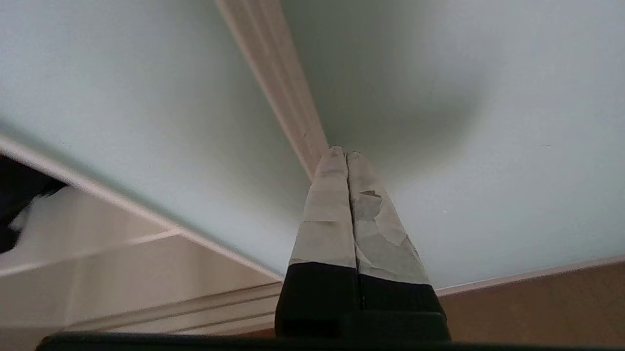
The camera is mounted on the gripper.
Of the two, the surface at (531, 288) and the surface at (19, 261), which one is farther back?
surface at (531, 288)
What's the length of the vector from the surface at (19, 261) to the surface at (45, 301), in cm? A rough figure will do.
55
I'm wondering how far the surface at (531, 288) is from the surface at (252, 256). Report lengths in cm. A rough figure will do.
79
